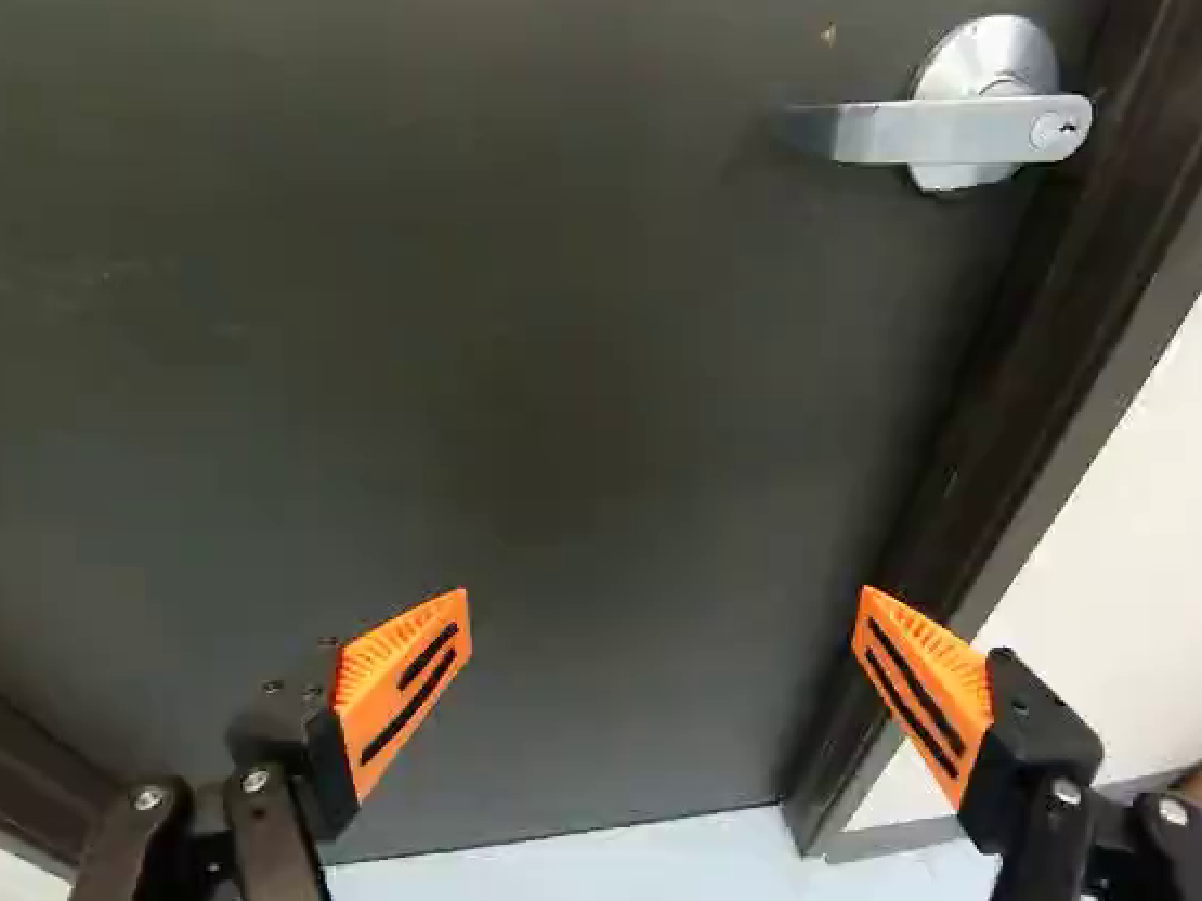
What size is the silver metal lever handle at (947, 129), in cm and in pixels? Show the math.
Real span ~ 14.3 cm
Edges: (778, 129), (1088, 129)
Span in pixels = 1088 - 778 = 310 px
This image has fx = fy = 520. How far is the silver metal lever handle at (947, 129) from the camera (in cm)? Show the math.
Distance = focal length * real span / span in pixels = 520 * 14.3 / 310 = 24.0 cm
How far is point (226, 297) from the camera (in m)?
0.298
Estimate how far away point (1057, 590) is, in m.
0.466
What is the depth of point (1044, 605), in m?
0.481
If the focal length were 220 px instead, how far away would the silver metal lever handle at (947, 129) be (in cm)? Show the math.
Distance = focal length * real span / span in pixels = 220 * 14.3 / 310 = 10.1 cm
